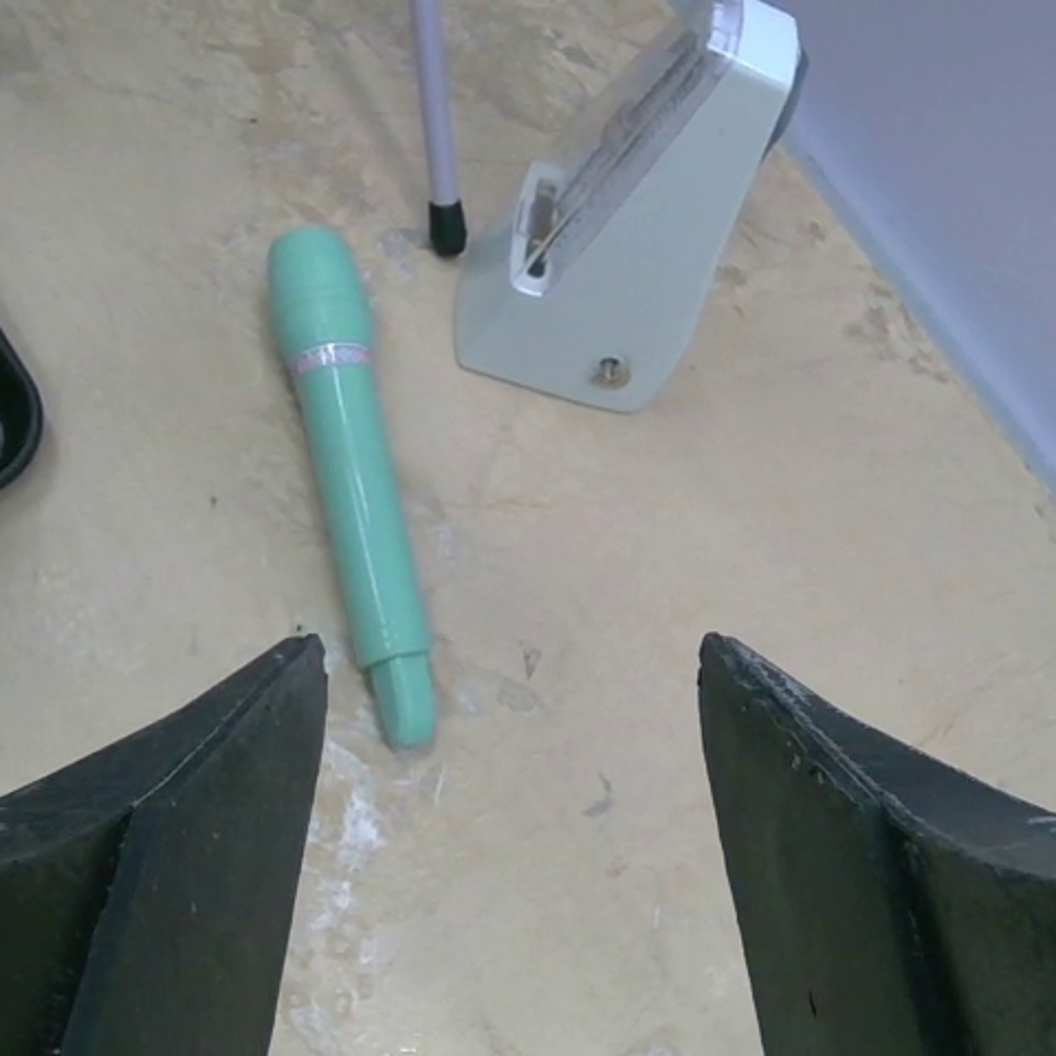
Operator: In the real world, how long is the teal stick at x=350, y=463?
Robot: 9 inches.
Operator: width check, the teal stick at x=350, y=463 vs 3 inches: is it wider
Robot: No.
